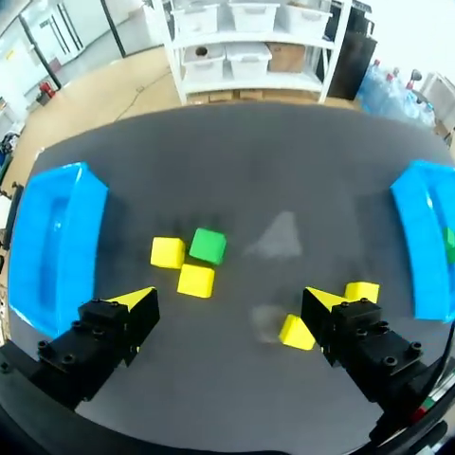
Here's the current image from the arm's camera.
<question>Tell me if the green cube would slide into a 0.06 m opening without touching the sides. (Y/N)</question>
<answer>Y</answer>
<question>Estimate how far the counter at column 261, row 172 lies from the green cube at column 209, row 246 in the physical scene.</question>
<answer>0.124 m</answer>
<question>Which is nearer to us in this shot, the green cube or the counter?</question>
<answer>The green cube</answer>
